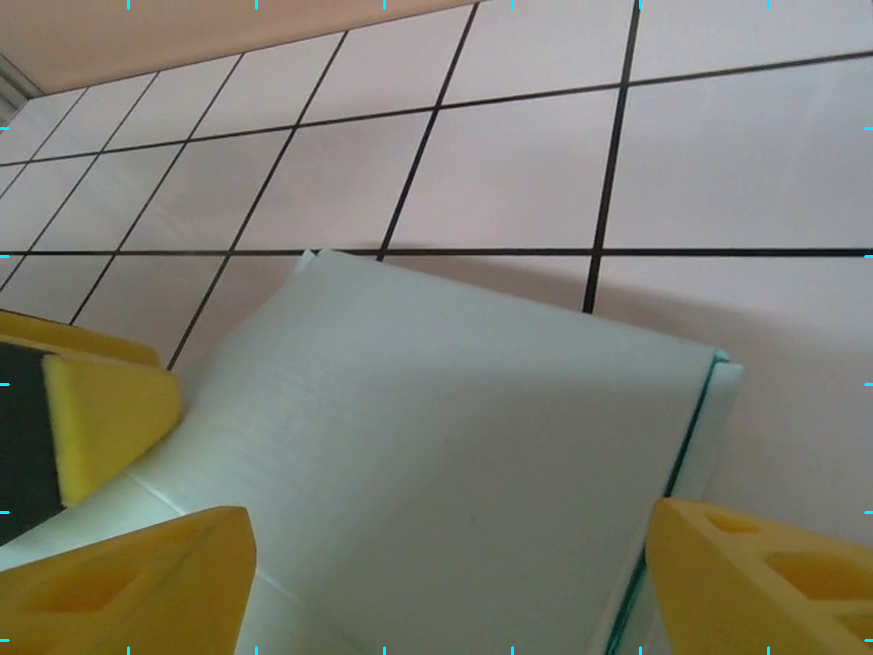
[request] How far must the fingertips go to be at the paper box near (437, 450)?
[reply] About 38 mm.
